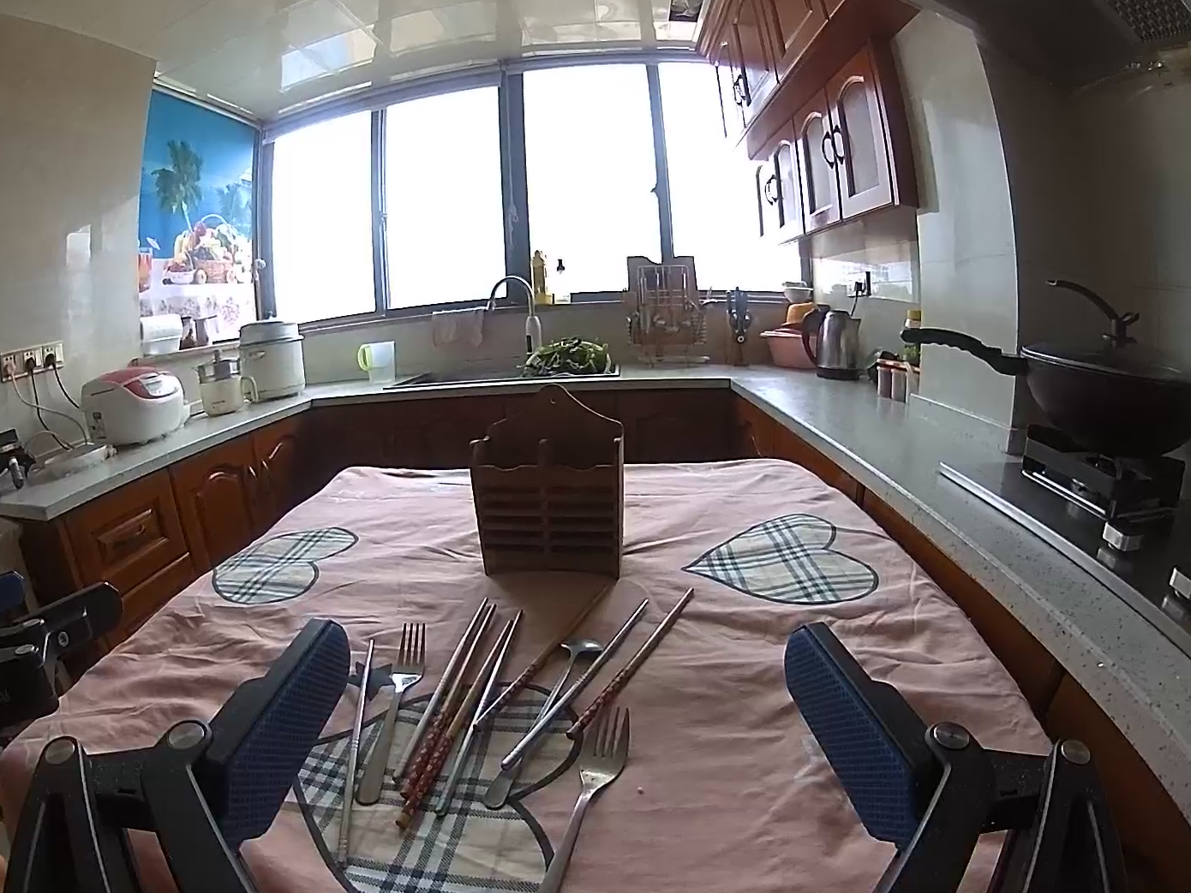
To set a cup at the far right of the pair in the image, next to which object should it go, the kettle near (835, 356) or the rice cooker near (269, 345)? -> the kettle
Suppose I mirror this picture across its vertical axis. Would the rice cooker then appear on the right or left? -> right
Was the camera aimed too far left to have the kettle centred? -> yes
